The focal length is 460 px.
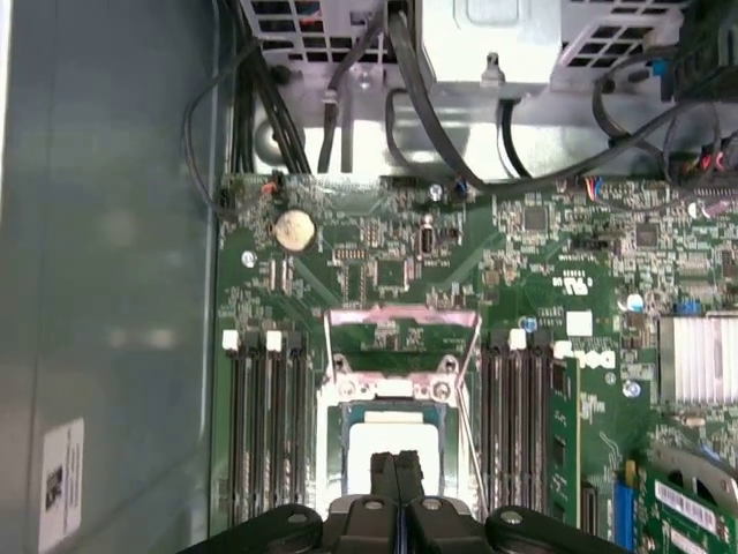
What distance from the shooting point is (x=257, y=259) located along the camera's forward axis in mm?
234

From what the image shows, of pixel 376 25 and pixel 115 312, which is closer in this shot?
pixel 115 312

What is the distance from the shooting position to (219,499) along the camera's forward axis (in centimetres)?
22.5

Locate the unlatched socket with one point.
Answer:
[338,446]

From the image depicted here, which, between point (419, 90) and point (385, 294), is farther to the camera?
point (385, 294)

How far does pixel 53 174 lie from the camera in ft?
0.370

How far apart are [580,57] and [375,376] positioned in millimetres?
195

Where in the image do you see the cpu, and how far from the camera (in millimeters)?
(392, 441), 221 millimeters

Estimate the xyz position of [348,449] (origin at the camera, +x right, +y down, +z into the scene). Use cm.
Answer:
(-0.9, 8.1, 22.3)

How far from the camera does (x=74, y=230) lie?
0.400 feet

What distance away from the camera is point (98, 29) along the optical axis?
12.9 centimetres

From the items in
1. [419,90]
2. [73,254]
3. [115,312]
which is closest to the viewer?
[73,254]

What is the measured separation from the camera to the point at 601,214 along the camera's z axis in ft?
0.773

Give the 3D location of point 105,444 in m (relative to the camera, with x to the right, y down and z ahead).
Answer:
(-0.081, 0.050, 0.139)

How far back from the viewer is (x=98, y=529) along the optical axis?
13.6 centimetres

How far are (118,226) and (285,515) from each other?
0.103 meters

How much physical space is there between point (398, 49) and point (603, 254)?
0.485 ft

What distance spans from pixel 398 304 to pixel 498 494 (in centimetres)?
10.7

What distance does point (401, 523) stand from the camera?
0.347ft
